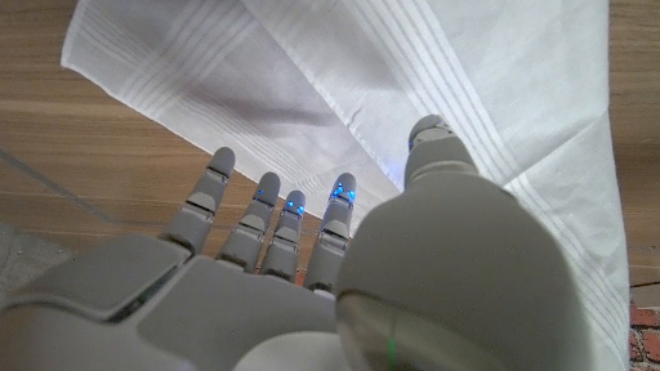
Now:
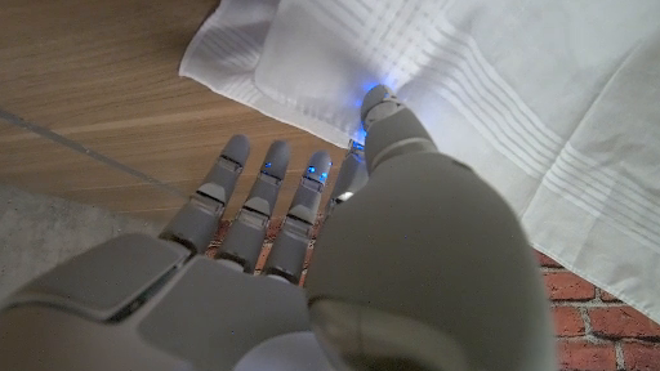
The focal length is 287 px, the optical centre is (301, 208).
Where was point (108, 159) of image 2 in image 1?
[5, 153]
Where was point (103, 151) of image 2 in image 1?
out of view
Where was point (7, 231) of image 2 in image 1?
out of view
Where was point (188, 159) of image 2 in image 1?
[108, 170]
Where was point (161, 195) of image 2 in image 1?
[78, 214]
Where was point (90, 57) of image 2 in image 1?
out of view
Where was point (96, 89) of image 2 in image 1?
out of view
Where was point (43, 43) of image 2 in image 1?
out of view
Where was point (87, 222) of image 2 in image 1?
out of view
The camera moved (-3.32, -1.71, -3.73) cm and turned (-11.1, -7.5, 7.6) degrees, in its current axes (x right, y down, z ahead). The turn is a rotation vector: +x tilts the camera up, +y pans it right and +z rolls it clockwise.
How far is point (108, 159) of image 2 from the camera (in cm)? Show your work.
Same point in image 1: (5, 153)
Lens distortion: small
Corrected for the turn = (5, 153) rotated by (11.1, 7.5, -7.6) degrees = (56, 138)
Disparity in x = 56 − 108 = -52 px
Pixels from centre = 56 − 301 = -245 px
Depth = (focal length × move right − pixels from centre × move ahead) ÷ disparity = (287 × (-3.32) − (-245) × (-3.73)) ÷ (-52) = (-952.84 − 913.85) ÷ (-52) = -1866.69 ÷ (-52) = 35.9 cm
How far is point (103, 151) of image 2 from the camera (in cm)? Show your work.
Same point in image 1: out of view, so can't triangulate
Depth by eye ≈ 33.9 cm
